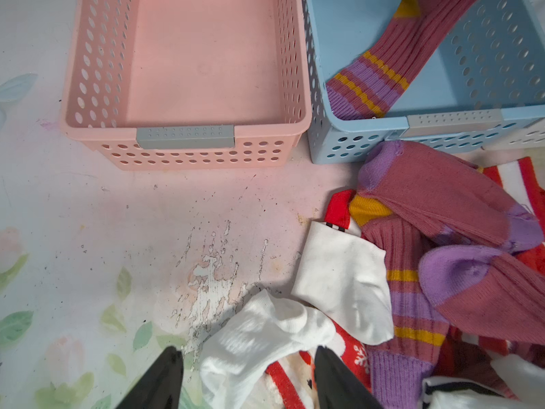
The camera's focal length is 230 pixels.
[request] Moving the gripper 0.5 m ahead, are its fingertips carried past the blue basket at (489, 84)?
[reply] yes
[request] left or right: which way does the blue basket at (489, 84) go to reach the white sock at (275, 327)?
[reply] left
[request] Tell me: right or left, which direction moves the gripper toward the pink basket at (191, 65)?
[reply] left
